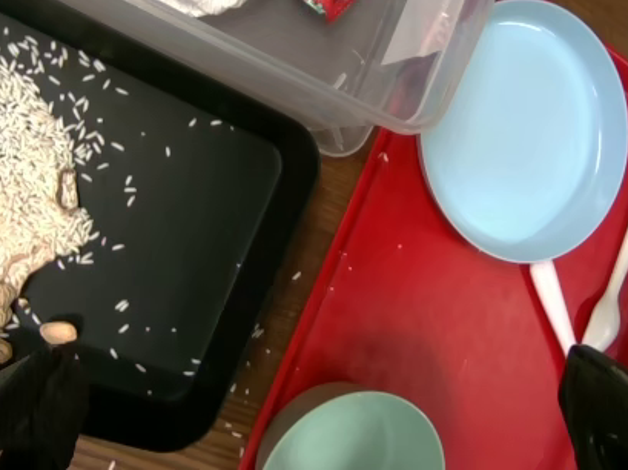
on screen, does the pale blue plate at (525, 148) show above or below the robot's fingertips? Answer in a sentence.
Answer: In the picture, the pale blue plate at (525, 148) is above the robot's fingertips.
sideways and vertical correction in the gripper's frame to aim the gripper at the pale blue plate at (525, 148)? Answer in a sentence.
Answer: The gripper should go 5.9 inches right and 2.3 inches down.
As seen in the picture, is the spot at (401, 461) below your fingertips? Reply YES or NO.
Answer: YES.
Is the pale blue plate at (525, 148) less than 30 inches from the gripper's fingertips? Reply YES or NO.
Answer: YES
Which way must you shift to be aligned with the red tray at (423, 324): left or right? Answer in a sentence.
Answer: It's right for the red tray at (423, 324).
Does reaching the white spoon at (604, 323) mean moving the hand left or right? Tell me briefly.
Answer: Right, no doubt.
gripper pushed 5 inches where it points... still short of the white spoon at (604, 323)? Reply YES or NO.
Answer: YES
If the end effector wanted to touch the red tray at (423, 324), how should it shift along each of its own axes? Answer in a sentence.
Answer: The fingertips will meet the red tray at (423, 324) after a gripper-frame move of 2.7 inches right, 6.3 inches down and 7.9 inches forward.
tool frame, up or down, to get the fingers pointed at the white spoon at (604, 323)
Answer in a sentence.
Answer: For pointing at the white spoon at (604, 323), the required vertical shift in the gripper's frame is down.
